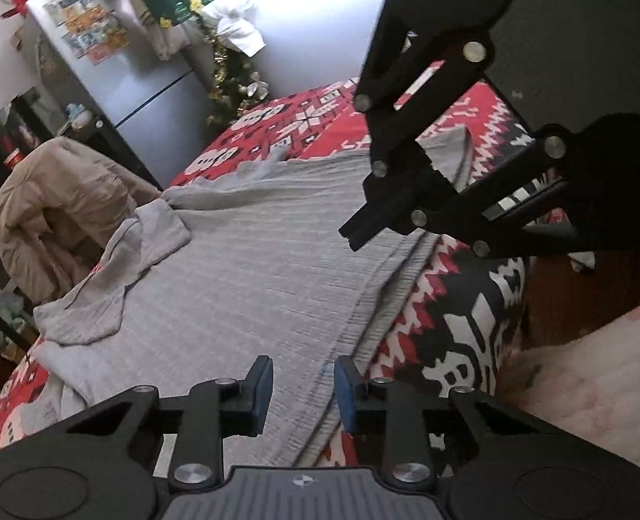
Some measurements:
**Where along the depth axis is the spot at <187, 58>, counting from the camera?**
1547 mm.

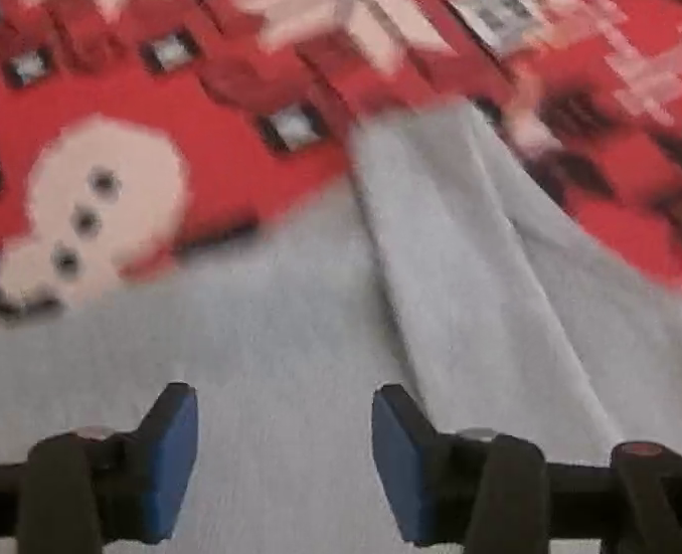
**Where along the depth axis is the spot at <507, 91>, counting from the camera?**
277 mm.

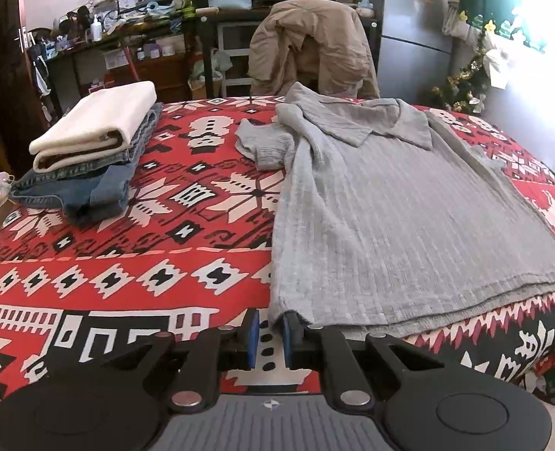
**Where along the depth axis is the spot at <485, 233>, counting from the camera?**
233 mm.

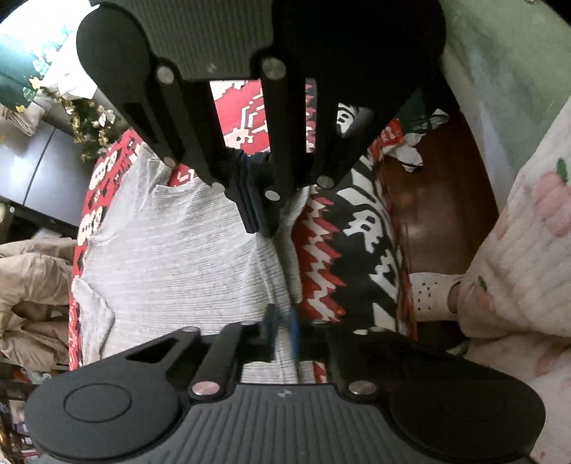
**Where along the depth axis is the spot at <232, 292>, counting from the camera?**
220 mm.

